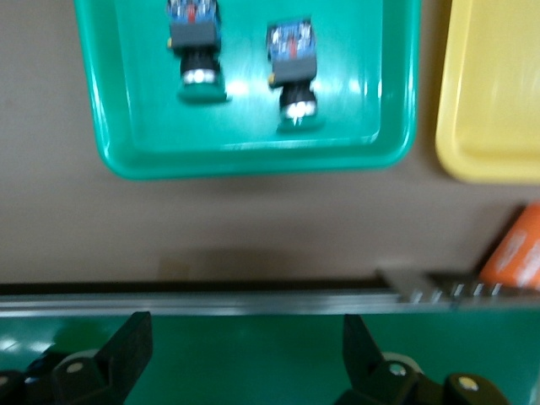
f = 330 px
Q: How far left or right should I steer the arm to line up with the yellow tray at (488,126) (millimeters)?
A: 194 millimeters to the right
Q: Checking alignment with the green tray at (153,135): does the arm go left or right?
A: Left
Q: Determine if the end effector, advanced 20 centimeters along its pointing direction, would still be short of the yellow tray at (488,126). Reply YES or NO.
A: NO
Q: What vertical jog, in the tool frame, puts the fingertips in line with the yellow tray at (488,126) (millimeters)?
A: 111 millimeters up
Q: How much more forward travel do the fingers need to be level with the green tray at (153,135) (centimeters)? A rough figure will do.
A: Approx. 13 centimeters
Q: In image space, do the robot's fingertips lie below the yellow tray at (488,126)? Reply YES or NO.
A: YES
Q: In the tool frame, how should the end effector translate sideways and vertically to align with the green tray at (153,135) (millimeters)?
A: 90 millimeters to the left / 104 millimeters up
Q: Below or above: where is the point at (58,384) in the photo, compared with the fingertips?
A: Below
